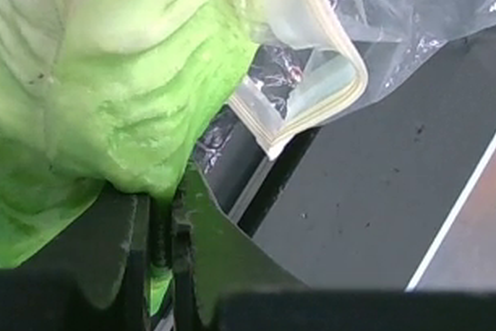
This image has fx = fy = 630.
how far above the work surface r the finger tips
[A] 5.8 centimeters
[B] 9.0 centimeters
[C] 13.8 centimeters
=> [B] 9.0 centimeters
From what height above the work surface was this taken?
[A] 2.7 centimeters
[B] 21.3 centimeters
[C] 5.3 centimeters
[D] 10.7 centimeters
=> [B] 21.3 centimeters
